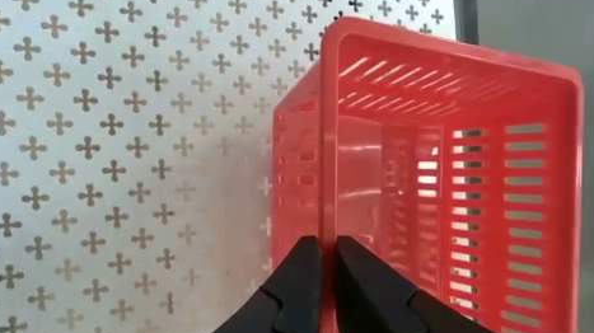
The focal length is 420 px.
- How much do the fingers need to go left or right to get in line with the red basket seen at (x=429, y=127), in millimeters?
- 59 millimeters to the right
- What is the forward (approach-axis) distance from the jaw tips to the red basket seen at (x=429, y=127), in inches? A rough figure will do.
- 5 inches
